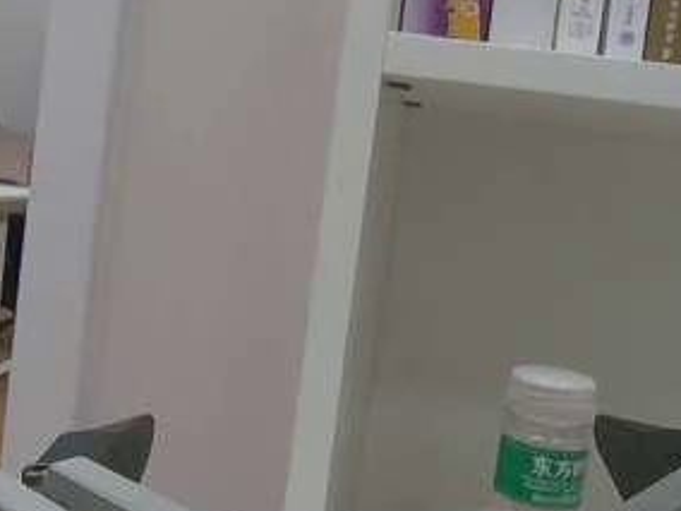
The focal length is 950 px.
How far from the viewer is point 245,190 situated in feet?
2.17

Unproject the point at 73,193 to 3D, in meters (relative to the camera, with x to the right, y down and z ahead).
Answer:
(-0.190, -0.045, 0.667)

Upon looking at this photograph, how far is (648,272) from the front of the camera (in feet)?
2.06

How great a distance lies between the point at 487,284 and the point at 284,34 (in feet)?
0.72

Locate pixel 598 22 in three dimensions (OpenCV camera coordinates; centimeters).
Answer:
(12.0, -10.9, 43.7)

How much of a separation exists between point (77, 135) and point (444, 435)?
1.085ft

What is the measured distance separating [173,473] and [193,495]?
0.069 ft

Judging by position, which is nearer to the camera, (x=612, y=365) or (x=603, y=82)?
(x=603, y=82)

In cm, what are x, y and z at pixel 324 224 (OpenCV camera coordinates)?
(-0.7, -1.4, 40.5)

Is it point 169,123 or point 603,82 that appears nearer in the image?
point 603,82

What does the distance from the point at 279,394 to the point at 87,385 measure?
14.1cm

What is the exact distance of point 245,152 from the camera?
65.9cm

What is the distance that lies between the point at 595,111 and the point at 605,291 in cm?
21.2

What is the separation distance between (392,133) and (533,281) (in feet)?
0.60

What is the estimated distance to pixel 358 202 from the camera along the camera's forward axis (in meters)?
0.40

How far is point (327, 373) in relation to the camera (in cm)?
41.2

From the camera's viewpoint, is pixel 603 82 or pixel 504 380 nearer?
pixel 603 82

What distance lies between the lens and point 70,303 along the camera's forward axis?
0.68 metres

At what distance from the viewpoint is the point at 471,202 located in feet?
2.09

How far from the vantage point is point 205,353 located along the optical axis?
67.8 cm

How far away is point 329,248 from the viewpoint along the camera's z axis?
406 millimetres
